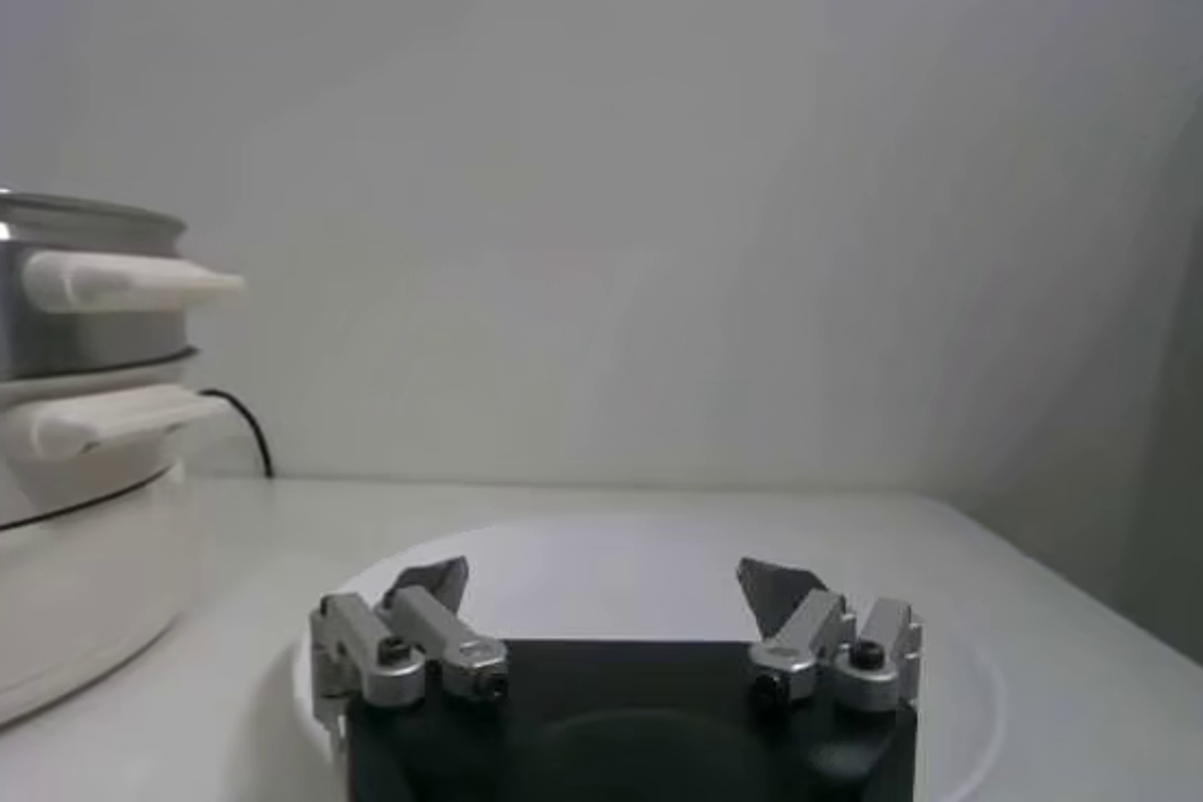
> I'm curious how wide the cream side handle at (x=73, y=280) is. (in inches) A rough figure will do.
About 1 in across.
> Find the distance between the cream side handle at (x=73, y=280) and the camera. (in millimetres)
I'd estimate 279 mm.
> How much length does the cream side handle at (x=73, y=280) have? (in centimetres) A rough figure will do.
That's around 9 cm.
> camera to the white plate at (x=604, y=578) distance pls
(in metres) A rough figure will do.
Its depth is about 0.44 m.
